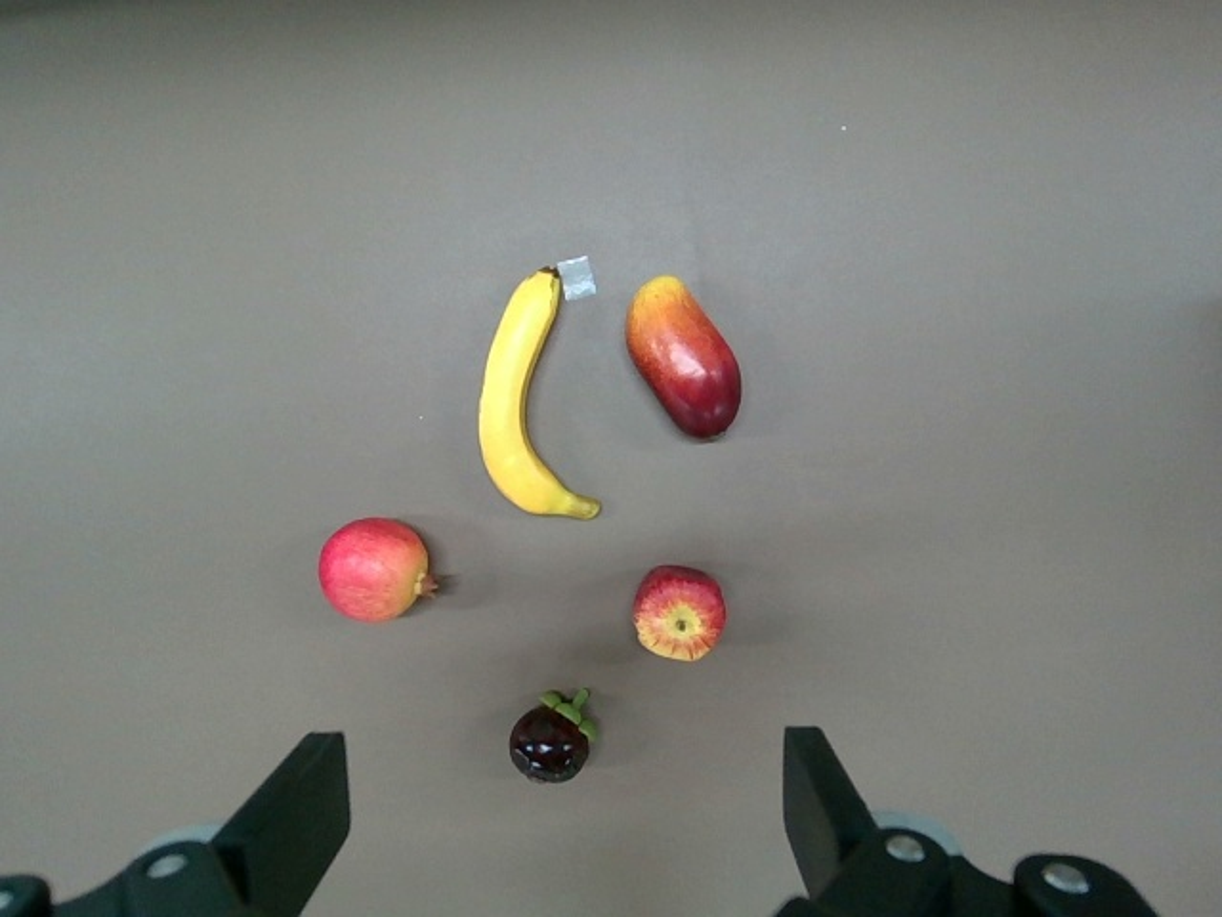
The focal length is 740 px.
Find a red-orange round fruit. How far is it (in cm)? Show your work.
Location: (377, 566)
Opposite edges: (321, 587), (428, 552)
Size in pixels = sqrt((428 - 321)**2 + (587 - 552)**2) = 113 px
Physical size ~ 7.9 cm
Depth = focal length * physical size / size in pixels = 740 * 7.9 / 113 = 51.7 cm
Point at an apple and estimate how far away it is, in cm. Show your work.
Location: (678, 612)
Opposite edges: (668, 658), (691, 568)
Size in pixels = sqrt((691 - 668)**2 + (658 - 568)**2) = 93 px
Physical size ~ 6.7 cm
Depth = focal length * physical size / size in pixels = 740 * 6.7 / 93 = 53.3 cm
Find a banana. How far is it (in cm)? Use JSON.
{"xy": [512, 392], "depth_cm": 54.2}
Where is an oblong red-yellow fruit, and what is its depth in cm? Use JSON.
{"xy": [686, 356], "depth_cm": 51.4}
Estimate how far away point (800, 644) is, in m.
0.591
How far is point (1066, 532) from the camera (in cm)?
57.6
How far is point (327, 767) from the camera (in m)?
0.140
